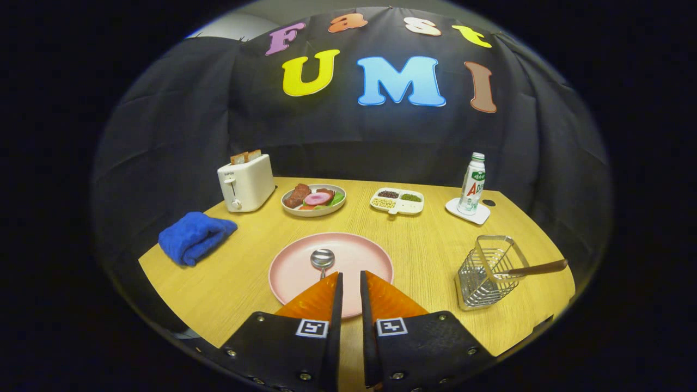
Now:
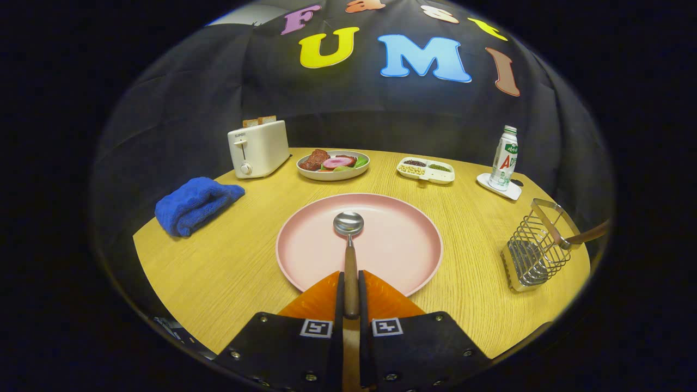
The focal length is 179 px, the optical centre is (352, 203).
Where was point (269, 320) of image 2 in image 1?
on the gripper
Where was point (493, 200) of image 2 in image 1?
[458, 226]
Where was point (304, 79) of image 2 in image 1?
[287, 106]
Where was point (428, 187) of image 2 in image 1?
[397, 219]
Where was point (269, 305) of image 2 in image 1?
hidden
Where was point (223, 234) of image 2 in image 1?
[224, 265]
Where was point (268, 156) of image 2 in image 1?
[256, 192]
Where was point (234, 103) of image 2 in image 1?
[221, 129]
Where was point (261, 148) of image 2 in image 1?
[248, 185]
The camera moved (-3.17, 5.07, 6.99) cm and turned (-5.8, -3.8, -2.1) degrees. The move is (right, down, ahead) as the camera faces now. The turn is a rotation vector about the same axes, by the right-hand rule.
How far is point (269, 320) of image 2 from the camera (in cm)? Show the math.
Same point in image 1: it moves with the camera, so can't triangulate
Depth by eye ≈ 6.2 cm
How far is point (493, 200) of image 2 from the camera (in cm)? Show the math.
Same point in image 1: (458, 226)
Lens distortion: too large to triangulate
Depth by eye ≈ 34.9 cm
